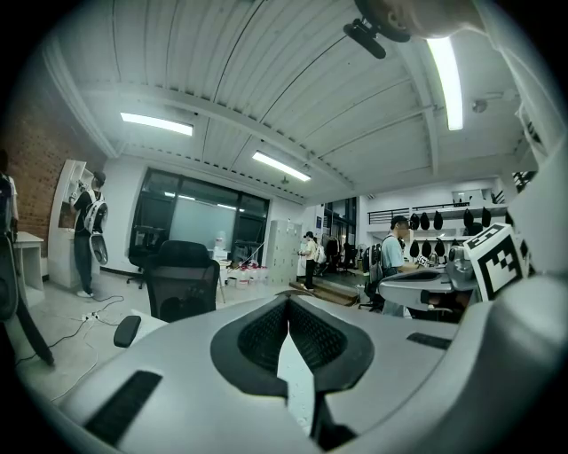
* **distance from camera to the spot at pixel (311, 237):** 338.4 cm
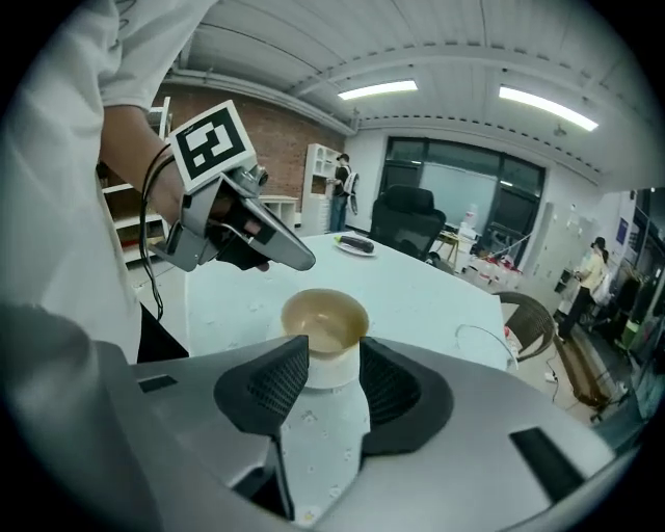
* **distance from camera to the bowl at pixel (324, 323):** 23.4 cm
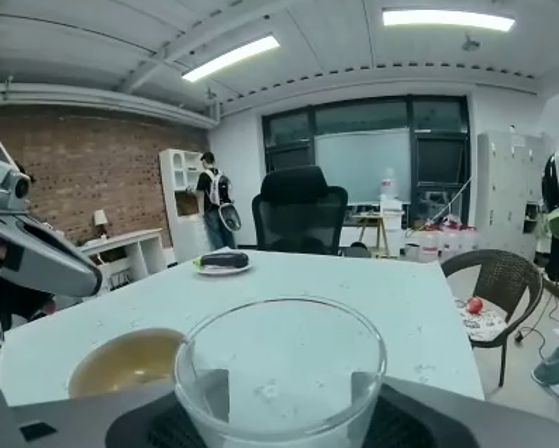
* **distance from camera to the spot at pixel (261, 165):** 402.4 cm
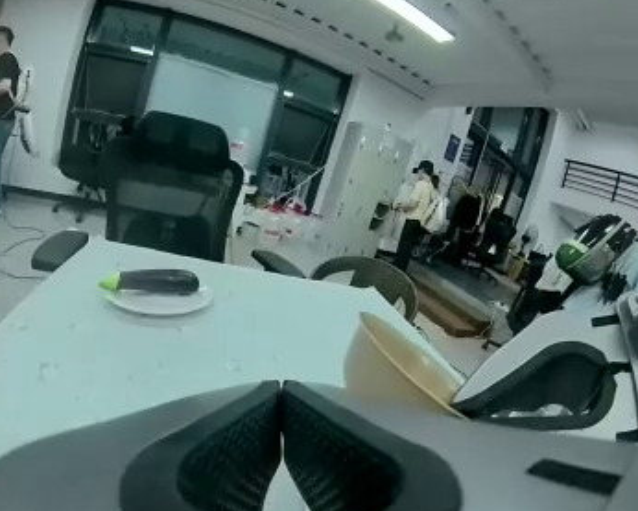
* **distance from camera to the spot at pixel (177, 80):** 277.6 cm
